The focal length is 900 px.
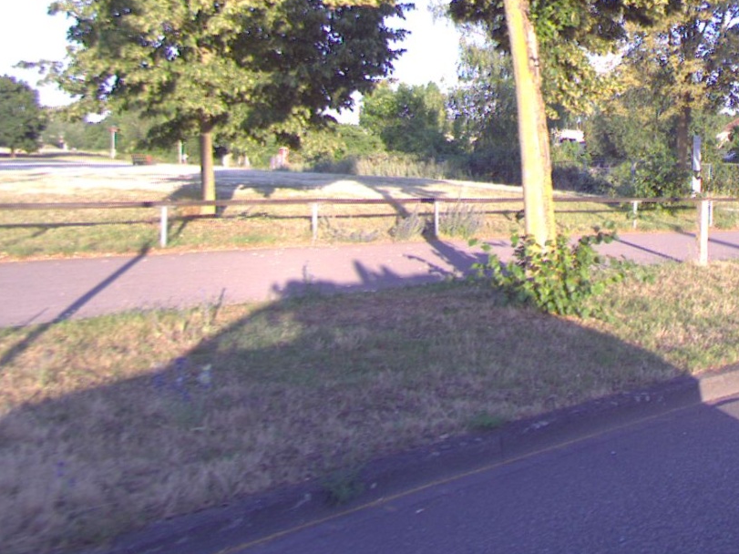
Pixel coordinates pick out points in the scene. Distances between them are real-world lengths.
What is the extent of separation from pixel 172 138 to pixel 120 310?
8.58 metres

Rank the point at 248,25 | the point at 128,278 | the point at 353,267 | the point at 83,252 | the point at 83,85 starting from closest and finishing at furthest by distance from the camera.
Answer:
1. the point at 128,278
2. the point at 353,267
3. the point at 83,252
4. the point at 248,25
5. the point at 83,85

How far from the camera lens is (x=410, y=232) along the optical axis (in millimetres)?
15053

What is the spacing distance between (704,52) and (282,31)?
36.1 ft

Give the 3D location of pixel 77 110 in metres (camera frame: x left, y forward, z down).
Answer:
(4.34, 14.78, -2.48)

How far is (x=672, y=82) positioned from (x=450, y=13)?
34.1 ft

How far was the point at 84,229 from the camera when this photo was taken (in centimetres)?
1469

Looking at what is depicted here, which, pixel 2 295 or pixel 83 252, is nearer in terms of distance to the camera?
pixel 2 295

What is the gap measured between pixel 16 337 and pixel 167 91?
7.60m

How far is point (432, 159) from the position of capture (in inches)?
1931

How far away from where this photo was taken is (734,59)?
1838 centimetres

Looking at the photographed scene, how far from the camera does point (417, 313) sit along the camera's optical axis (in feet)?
27.3

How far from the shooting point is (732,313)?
8342 mm

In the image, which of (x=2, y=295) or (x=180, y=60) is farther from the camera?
(x=180, y=60)

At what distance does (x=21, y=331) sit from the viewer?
7849 millimetres

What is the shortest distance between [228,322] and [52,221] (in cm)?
807

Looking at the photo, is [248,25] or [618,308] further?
[248,25]

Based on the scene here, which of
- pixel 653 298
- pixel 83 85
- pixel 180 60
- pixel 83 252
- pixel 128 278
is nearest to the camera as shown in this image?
pixel 653 298

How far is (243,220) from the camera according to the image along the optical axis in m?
16.1

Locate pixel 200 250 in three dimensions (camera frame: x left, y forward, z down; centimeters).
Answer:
(223, 1313, -39)

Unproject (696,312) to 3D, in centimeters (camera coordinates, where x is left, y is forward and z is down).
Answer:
(-310, 833, 35)

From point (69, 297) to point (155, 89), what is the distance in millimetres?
7258

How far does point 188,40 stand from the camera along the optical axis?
14.5 metres
